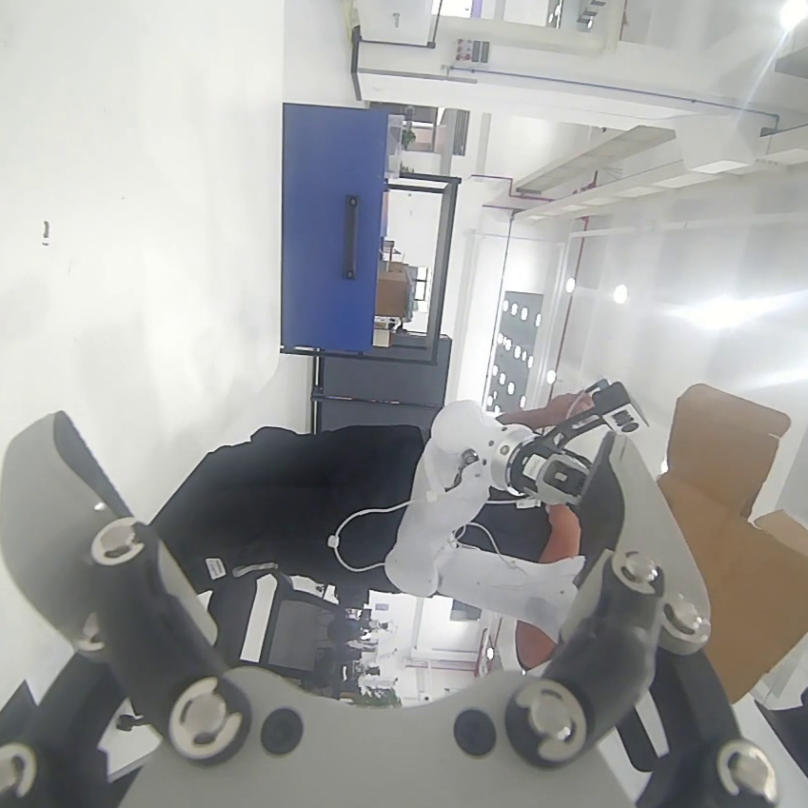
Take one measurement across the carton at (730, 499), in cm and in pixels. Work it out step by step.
Real span ≈ 19.5 cm
Endpoints: (679, 398), (800, 638)
Span in the image = √((800 − 679)² + (638 − 398)²) = 269 px
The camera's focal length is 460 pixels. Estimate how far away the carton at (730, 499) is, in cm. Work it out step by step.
Depth = focal length × real span ÷ span in the image = 460 × 19.5 ÷ 269 = 33.3 cm
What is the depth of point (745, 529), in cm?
34.5
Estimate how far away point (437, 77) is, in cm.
521.2
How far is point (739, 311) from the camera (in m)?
4.963
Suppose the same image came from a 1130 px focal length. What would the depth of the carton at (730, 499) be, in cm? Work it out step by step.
Depth = focal length × real span ÷ span in the image = 1130 × 19.5 ÷ 269 = 81.9 cm
